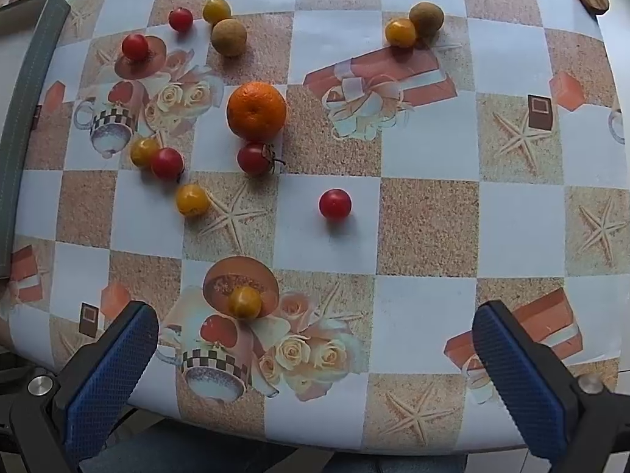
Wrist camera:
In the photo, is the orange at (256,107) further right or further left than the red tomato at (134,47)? Right
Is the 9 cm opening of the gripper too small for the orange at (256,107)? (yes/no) No
